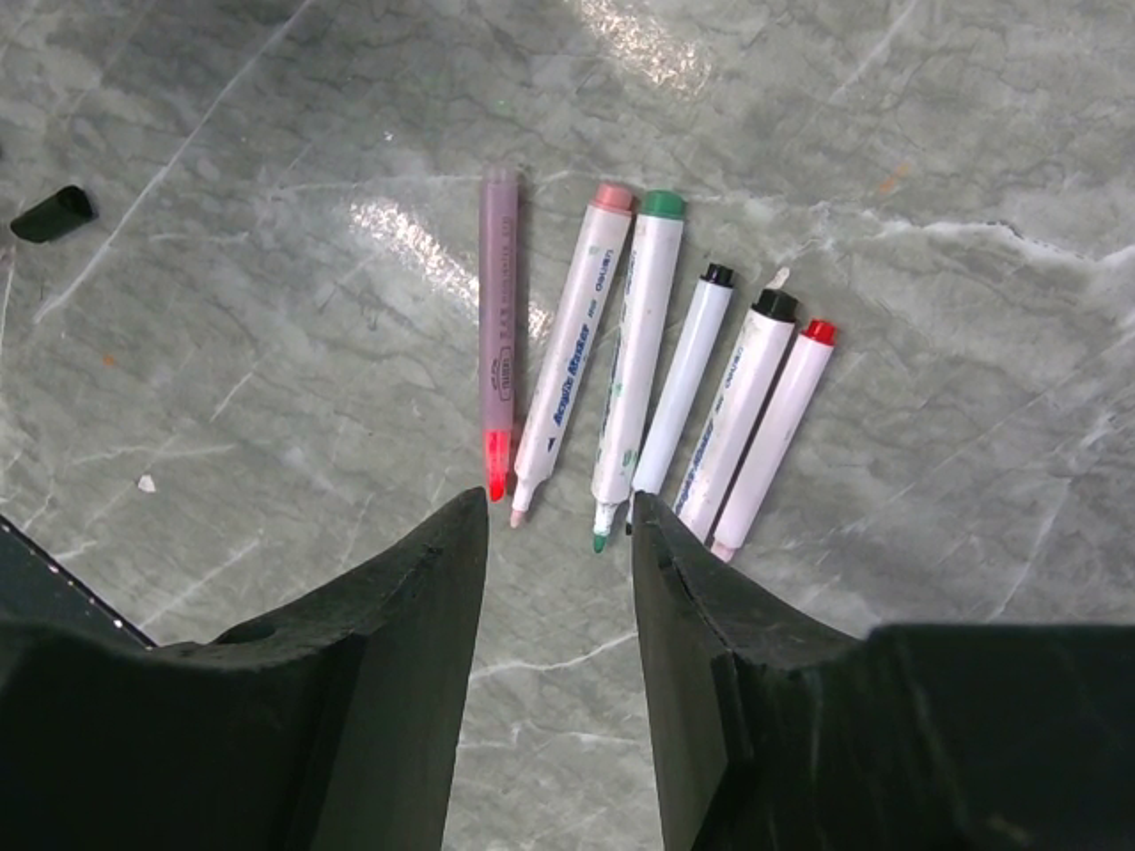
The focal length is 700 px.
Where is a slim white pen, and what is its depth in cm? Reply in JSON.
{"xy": [605, 229], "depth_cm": 19.5}
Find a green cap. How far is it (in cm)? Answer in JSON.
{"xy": [664, 204], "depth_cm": 19.0}
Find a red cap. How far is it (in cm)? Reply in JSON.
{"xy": [821, 332], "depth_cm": 18.8}
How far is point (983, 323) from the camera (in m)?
0.182
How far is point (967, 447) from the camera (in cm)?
19.1
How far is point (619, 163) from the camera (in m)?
0.201
